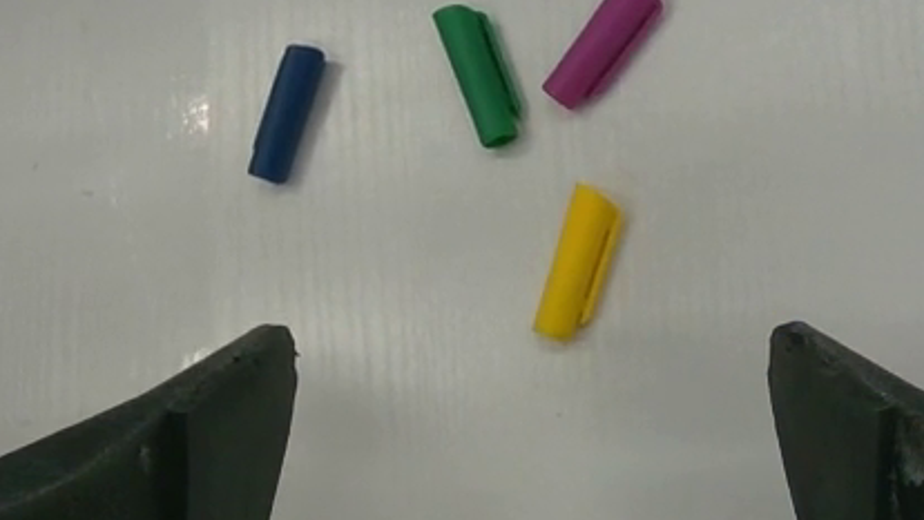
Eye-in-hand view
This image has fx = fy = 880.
Prompt: Which sideways direction should the gripper take to stay clear of the green cap near (469, 39)?
Response: right

Prompt: On the image's horizontal axis, does the blue cap near (302, 70) fall left or right of the yellow cap near (594, 222)?
Response: left

Prompt: Which way in the image, up or down, should the robot move the yellow cap near (594, 222) to put it at the green cap near (469, 39)?
Response: up

Prompt: Moving the green cap near (469, 39) horizontally to reach the purple cap near (623, 16): right or left?
Response: right

